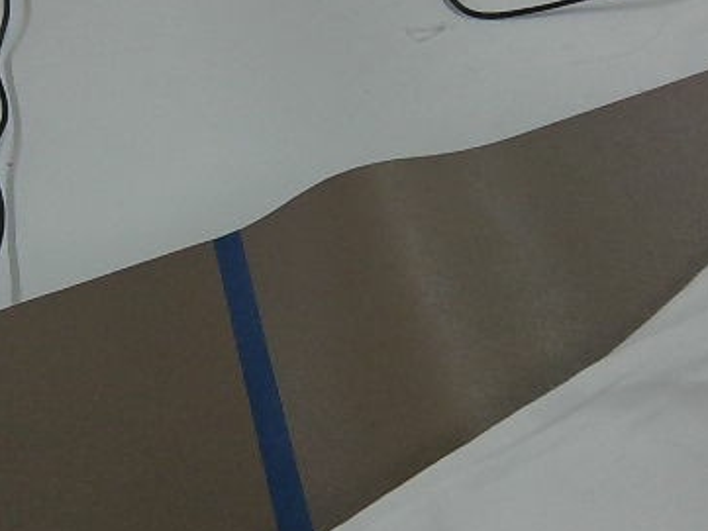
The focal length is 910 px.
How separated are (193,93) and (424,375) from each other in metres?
0.296

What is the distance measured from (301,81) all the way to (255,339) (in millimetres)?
245

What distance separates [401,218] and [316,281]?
0.036 metres

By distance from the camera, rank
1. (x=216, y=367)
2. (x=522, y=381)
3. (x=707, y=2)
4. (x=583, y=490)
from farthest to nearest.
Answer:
(x=707, y=2) > (x=216, y=367) > (x=522, y=381) > (x=583, y=490)

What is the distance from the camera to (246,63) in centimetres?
52.3

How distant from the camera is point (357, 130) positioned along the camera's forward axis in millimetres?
480

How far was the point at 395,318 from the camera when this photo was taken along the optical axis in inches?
11.52

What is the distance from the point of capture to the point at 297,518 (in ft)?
0.868

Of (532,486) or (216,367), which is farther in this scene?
(216,367)

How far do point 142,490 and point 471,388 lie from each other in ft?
0.345

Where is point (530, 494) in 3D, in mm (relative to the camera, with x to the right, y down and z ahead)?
(49, 63, 256)

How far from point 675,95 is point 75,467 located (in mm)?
236

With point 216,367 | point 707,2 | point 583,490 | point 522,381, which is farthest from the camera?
point 707,2

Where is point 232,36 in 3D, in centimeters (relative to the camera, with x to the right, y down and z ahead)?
(-7.2, -13.7, 53.8)

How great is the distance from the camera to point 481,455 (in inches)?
10.23

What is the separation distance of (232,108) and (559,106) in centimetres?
17.7

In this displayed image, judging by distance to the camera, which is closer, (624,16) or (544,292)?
(544,292)

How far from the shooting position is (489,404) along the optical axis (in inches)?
10.73

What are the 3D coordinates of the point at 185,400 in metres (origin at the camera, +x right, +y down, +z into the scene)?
(-0.054, 0.043, 0.292)

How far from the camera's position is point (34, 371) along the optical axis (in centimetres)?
30.8

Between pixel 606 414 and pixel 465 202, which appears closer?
pixel 606 414

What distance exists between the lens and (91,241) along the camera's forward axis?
0.473 meters

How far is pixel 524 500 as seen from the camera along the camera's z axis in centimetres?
25.5
